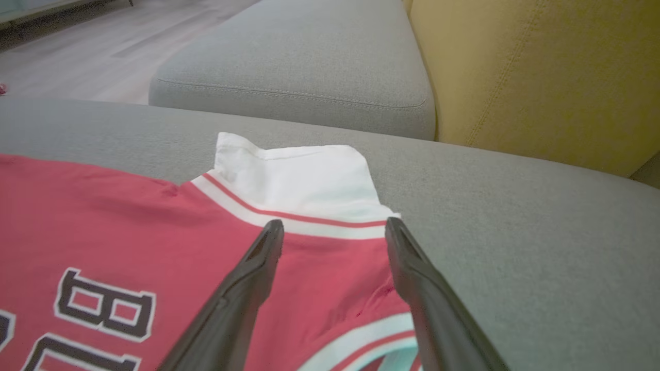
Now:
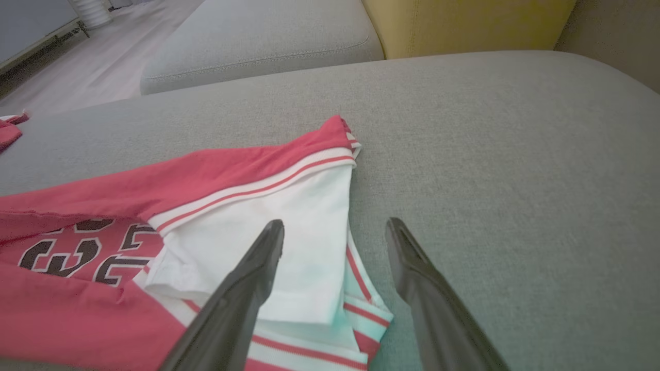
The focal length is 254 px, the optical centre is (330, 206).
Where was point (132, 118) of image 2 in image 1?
[103, 148]
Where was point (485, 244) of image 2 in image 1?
out of view
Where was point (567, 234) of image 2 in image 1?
out of view
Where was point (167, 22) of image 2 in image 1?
[212, 13]
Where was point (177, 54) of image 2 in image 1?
[202, 61]
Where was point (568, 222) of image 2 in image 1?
out of view
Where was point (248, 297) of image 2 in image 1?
on the gripper
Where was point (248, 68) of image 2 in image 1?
[278, 100]
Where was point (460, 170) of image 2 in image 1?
out of view
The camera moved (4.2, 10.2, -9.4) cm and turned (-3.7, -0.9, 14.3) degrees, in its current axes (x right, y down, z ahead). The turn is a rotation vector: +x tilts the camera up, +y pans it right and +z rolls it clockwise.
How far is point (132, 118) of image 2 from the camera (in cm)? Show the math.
Same point in image 1: (103, 148)
Lens distortion: too large to triangulate
Depth ≈ 33.3 cm
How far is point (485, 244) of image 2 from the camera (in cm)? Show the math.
Same point in image 1: out of view, so can't triangulate
Depth ≈ 17.0 cm
